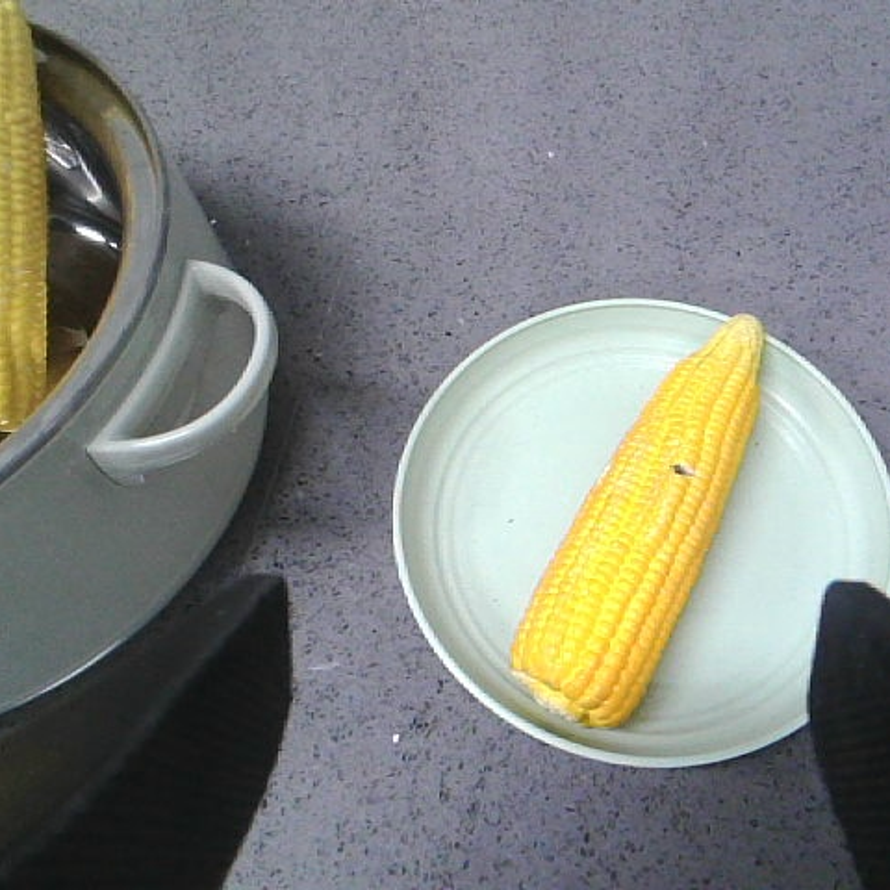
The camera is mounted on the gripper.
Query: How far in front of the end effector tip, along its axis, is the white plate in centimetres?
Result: approximately 26.3 centimetres
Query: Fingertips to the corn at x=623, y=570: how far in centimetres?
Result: approximately 20.3 centimetres
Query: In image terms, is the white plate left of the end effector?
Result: yep
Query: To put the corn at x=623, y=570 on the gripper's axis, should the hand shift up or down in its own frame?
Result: down
